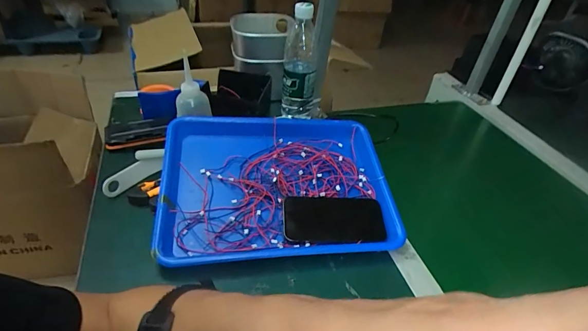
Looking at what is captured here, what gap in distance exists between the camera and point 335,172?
553 mm

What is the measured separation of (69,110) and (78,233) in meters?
0.485

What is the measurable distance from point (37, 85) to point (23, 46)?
1368 millimetres

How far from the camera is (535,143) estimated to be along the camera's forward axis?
737 mm

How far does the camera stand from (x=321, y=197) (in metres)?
0.521

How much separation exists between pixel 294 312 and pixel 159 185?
422mm

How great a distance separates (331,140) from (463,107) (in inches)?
19.18

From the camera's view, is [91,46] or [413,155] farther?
[91,46]

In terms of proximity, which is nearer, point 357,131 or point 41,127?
point 357,131

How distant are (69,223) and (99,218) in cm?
54.2

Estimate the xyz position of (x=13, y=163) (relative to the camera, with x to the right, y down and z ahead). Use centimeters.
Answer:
(-69.8, -0.4, 86.2)

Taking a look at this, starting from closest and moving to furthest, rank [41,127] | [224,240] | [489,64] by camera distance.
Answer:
[224,240] < [489,64] < [41,127]

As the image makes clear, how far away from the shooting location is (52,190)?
0.902 m

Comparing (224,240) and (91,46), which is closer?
(224,240)

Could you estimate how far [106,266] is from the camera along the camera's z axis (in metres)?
0.449

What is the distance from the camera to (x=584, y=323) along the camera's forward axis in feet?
0.343

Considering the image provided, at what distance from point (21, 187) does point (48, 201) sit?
0.069 metres

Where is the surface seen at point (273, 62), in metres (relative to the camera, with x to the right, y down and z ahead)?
(-0.043, -0.215, 0.721)

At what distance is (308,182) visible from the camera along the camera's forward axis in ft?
1.761

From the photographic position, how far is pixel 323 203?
50.5 centimetres

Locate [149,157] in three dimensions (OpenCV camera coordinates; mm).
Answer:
(-230, -14, 551)

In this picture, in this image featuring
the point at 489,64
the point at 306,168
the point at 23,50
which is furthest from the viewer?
the point at 23,50

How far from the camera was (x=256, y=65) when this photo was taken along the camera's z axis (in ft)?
2.329
